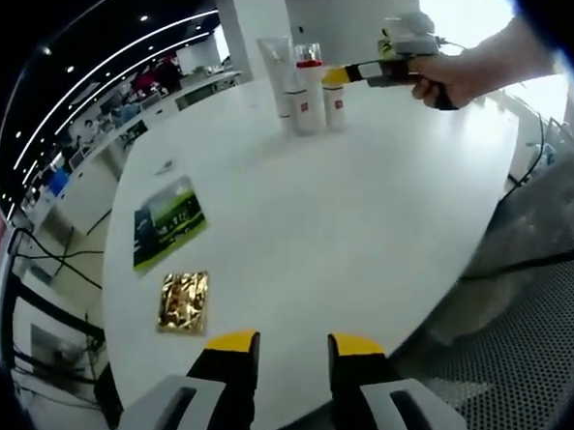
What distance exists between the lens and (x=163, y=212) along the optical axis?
0.878ft

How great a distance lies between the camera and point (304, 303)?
151 millimetres

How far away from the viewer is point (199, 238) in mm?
220

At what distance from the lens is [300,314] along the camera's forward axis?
0.146 meters

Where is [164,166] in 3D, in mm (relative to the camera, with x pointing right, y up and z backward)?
(-272, 115, -389)

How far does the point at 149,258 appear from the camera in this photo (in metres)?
0.210

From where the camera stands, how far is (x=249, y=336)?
0.089 metres

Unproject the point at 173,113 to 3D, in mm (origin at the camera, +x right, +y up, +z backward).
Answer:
(-1264, 1182, -1845)

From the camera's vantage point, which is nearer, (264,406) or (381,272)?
(264,406)

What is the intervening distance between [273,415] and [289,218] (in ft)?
0.604

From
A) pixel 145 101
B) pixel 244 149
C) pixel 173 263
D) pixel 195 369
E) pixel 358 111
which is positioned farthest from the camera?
pixel 145 101

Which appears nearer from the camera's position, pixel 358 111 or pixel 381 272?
pixel 381 272

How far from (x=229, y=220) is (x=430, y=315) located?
0.733ft

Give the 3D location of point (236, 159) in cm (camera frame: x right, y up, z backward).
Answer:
(-8.2, 9.2, -32.2)

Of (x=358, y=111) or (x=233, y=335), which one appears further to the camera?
(x=358, y=111)

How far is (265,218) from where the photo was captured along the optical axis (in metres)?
0.220

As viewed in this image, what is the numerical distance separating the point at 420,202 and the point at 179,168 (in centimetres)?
40.1

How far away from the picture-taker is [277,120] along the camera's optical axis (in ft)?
1.355

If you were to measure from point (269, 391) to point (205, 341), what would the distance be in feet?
0.228

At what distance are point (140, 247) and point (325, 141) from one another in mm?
318

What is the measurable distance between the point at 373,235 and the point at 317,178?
4.09 inches

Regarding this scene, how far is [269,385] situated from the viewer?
111 mm

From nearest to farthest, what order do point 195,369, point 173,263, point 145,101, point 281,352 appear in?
1. point 195,369
2. point 281,352
3. point 173,263
4. point 145,101
